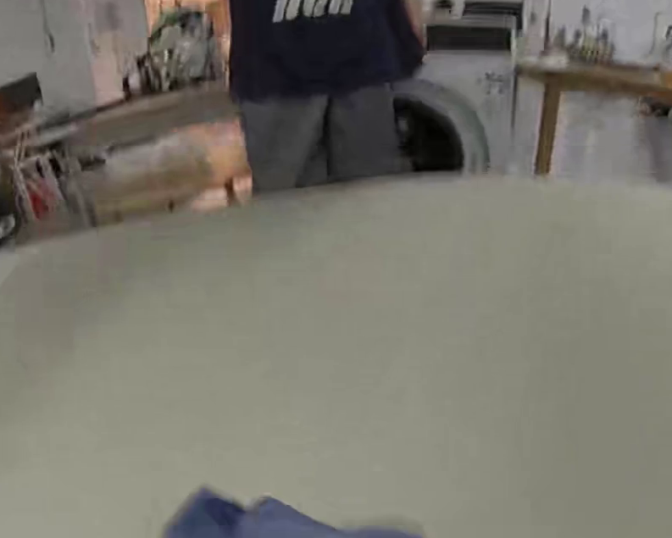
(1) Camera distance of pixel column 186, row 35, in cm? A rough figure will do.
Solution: 142 cm
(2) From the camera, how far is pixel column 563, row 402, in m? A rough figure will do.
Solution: 0.33 m
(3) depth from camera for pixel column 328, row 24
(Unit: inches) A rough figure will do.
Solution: 39 in
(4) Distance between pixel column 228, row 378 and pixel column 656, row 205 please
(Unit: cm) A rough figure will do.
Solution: 72 cm
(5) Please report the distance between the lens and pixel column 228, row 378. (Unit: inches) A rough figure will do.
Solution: 16 in
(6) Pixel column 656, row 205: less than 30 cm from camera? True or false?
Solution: False
